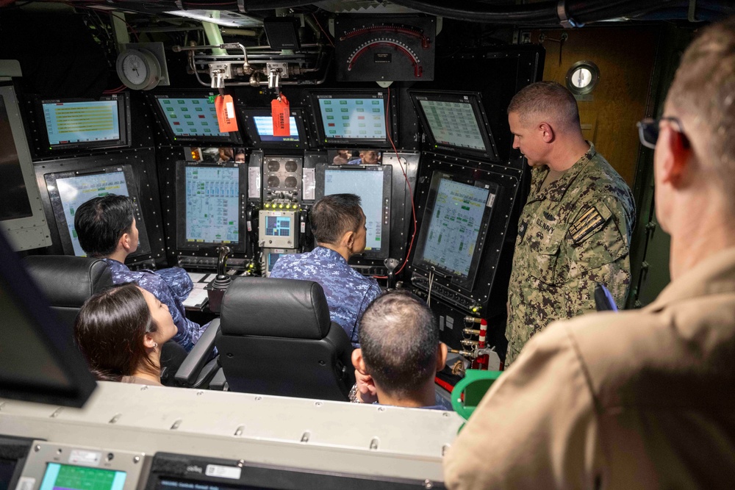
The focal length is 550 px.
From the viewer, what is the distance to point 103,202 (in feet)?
8.91

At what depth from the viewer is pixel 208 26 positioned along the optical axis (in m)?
3.27

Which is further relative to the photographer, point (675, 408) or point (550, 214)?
point (550, 214)

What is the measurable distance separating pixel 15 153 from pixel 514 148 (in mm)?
2873

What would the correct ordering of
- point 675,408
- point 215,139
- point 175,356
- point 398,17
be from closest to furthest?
point 675,408 → point 175,356 → point 398,17 → point 215,139

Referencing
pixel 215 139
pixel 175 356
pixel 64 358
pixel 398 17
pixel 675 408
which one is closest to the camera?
pixel 675 408

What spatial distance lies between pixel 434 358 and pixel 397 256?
220 cm

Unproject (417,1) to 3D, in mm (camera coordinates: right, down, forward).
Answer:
(203, -983, 2203)

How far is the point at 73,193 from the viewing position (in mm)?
3516

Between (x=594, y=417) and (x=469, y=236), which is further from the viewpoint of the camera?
(x=469, y=236)

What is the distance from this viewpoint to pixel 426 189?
345 cm

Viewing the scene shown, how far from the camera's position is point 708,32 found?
658 mm

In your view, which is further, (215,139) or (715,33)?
(215,139)

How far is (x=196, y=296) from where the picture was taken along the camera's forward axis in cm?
334

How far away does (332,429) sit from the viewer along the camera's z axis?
3.13 feet

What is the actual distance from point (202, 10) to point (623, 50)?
242 cm

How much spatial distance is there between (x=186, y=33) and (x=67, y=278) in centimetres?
213

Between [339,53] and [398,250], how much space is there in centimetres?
128

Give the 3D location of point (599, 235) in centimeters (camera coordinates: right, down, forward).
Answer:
(92, -4, 217)

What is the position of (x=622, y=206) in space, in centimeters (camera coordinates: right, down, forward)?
(102, -16, 218)

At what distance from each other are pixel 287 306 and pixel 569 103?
4.81 feet

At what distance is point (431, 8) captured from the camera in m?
2.21

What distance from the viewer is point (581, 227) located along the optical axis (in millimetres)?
2242
